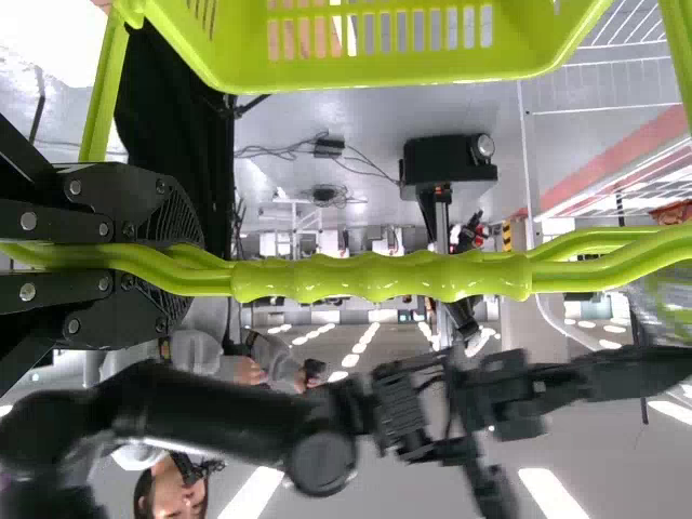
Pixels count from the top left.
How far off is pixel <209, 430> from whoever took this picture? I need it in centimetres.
40.3 cm
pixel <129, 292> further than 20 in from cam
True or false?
False
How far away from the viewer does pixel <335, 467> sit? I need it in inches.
15.7 in
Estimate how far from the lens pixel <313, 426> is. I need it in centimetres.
40.4 cm
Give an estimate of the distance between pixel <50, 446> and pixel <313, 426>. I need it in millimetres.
259 mm
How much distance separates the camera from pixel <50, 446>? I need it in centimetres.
41.1 cm
